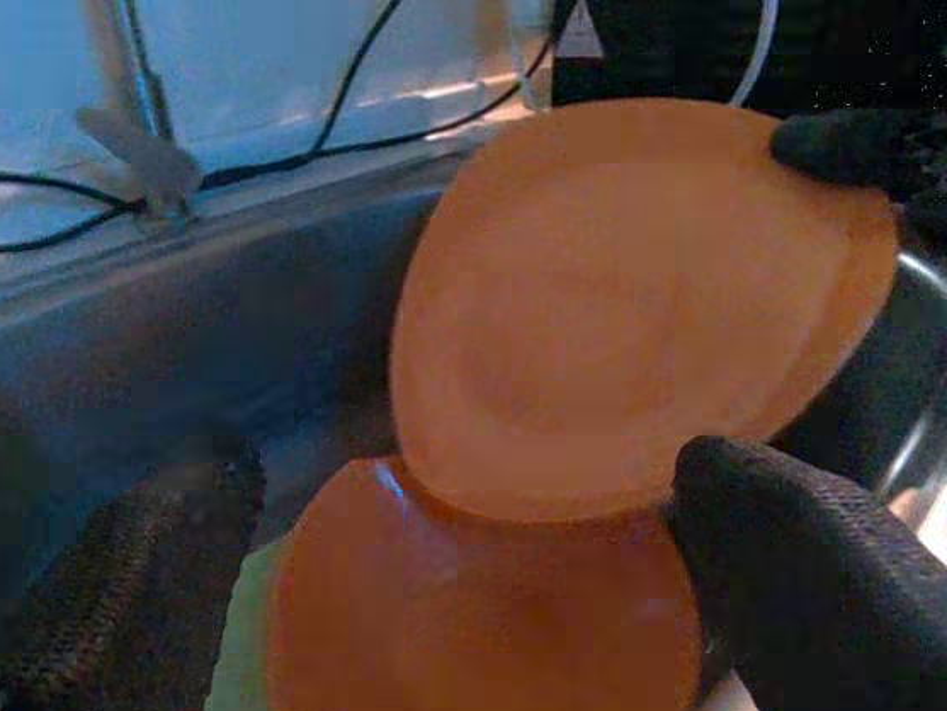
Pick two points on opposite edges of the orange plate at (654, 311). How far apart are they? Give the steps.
Physical size ≈ 22.2 cm
Endpoints: (400, 311), (878, 311)
Size in pixels = 878 - 400 = 478 px
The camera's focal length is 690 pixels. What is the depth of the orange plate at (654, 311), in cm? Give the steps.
Distance from the camera = focal length * physical size / size in pixels = 690 * 22.2 / 478 = 32.0 cm
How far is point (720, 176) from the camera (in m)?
0.315
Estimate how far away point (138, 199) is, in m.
0.448
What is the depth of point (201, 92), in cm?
49.1
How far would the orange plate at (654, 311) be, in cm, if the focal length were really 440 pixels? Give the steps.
Distance from the camera = focal length * physical size / size in pixels = 440 * 22.2 / 478 = 20.4 cm
